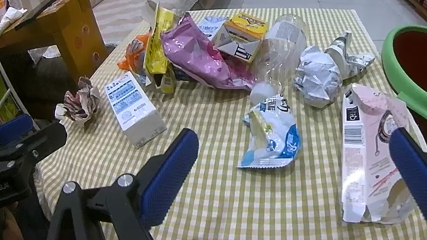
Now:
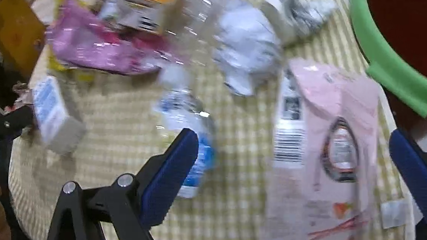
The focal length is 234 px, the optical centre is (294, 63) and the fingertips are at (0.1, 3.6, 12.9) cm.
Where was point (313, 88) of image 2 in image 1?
[367, 99]
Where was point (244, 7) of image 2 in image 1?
[315, 50]
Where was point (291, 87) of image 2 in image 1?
[350, 102]
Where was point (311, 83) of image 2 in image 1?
[366, 96]
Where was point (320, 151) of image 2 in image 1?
[377, 133]
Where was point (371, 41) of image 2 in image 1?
[398, 78]
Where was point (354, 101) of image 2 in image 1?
[394, 107]
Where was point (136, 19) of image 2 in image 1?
[233, 47]
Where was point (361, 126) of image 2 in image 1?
[400, 123]
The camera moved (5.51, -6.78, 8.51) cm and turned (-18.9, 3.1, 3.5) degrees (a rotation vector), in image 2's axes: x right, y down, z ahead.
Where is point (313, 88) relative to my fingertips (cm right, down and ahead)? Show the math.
Match in image 1: (367, 99)
Lens distortion: small
Without the rotation = (367, 99) rotated by (18.9, -3.1, -3.5) degrees = (353, 17)
Disparity in y = 17 - 88 = -71 px
Pixels from centre = 17 - 63 = -46 px
Depth = (focal length * move down - pixels from centre * move ahead) / disparity = (234 * (-6.78) - (-46) * 8.51) / (-71) = (-1586.52 - (-391.46)) / (-71) = -1195.06 / (-71) = 16.8 cm
Right of the camera = (x - centre x) * depth / focal length = (313 - 294) * 16.8 / 234 = 1.4 cm
Down from the camera = (y - centre y) * depth / focal length = (88 - 63) * 16.8 / 234 = 1.8 cm
Offset = (right, down, depth) - fingertips = (1.4, 1.8, 16.8) - (0.1, 3.6, 12.9) = (1.3, -1.8, 3.9) cm
If I closed now, would that point be between the fingertips? no
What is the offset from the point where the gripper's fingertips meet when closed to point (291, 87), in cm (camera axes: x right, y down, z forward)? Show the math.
Match in image 1: (350, 102)
Lens distortion: small
Without the rotation = (350, 102) rotated by (18.9, -3.1, -3.5) degrees = (337, 21)
Disparity in y = 21 - 87 = -66 px
Pixels from centre = 21 - 63 = -42 px
Depth = (focal length * move down - pixels from centre * move ahead) / disparity = (234 * (-6.78) - (-42) * 8.51) / (-66) = (-1586.52 - (-357.42)) / (-66) = -1229.1 / (-66) = 18.6 cm
Right of the camera = (x - centre x) * depth / focal length = (291 - 294) * 18.6 / 234 = -0.2 cm
Down from the camera = (y - centre y) * depth / focal length = (87 - 63) * 18.6 / 234 = 1.9 cm
Offset = (right, down, depth) - fingertips = (-0.2, 1.9, 18.6) - (0.1, 3.6, 12.9) = (-0.3, -1.7, 5.7) cm
If I closed now, would that point be between the fingertips? no
